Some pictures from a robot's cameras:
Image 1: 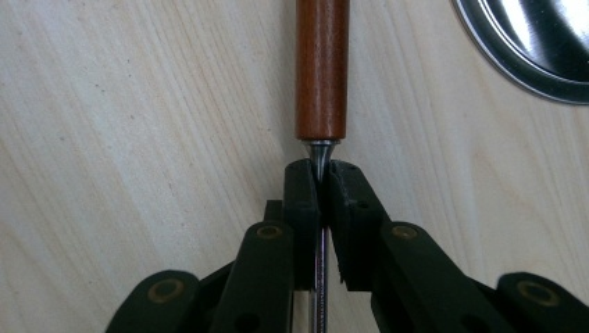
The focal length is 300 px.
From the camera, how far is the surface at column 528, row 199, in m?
0.134 m
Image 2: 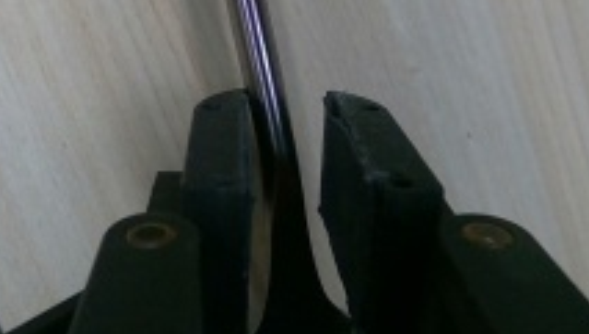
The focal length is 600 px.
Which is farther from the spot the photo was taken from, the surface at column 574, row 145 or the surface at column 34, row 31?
the surface at column 574, row 145
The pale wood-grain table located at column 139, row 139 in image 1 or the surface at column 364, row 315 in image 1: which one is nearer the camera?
the pale wood-grain table located at column 139, row 139 in image 1
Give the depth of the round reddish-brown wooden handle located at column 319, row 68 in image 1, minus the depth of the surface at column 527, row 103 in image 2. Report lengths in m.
-0.051 m
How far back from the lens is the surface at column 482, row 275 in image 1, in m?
0.136 m
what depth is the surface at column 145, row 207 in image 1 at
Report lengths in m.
0.109 m
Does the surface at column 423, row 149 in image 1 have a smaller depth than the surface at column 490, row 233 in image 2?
no
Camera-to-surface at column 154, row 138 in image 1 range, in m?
0.107 m
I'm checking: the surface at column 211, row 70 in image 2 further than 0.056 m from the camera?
yes
